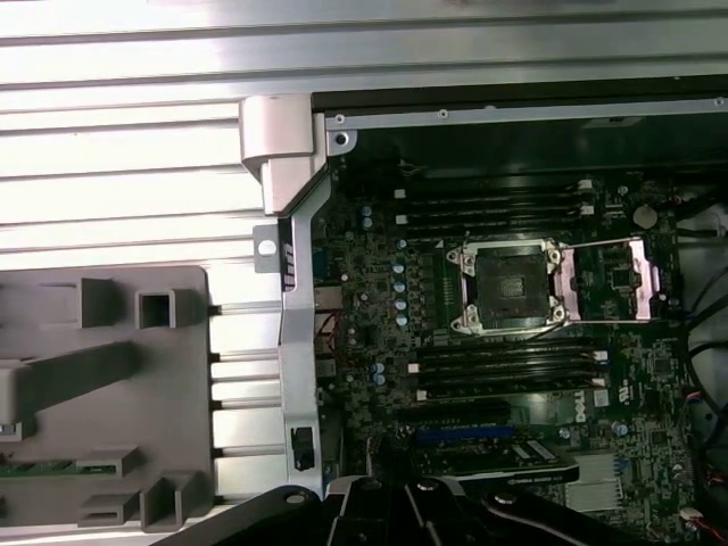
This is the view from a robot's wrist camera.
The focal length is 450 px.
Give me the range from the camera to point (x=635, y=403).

That's 36.5 centimeters.

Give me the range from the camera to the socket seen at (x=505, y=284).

That's 36.3 centimeters.

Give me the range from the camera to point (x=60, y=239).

That's 37.9 centimeters.

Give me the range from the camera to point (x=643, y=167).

That's 36.7 centimeters.

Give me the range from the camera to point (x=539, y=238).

That's 36.4 centimeters.

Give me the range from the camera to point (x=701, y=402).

That's 36.6 centimeters.

